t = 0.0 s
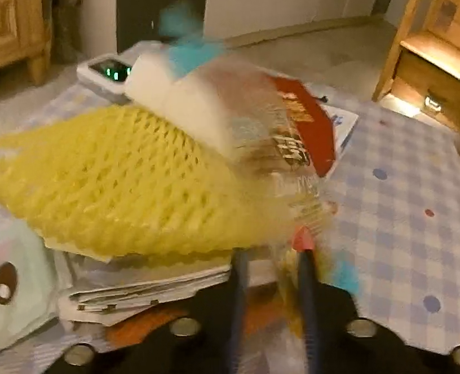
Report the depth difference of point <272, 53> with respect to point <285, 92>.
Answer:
126.0 centimeters
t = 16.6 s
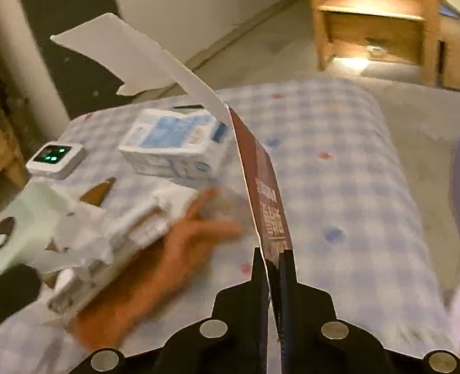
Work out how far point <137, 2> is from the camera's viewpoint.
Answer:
123.4 centimeters
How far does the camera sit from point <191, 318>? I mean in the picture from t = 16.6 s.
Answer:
23.6 centimeters
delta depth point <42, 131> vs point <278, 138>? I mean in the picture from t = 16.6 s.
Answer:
99.3 centimeters
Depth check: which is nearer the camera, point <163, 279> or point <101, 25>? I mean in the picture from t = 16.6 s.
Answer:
Point <101, 25>
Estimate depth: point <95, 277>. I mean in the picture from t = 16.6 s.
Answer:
22.8 centimeters
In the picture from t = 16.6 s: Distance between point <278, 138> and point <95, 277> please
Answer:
23.4 centimeters
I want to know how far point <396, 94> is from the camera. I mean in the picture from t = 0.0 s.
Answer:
134.4 centimeters
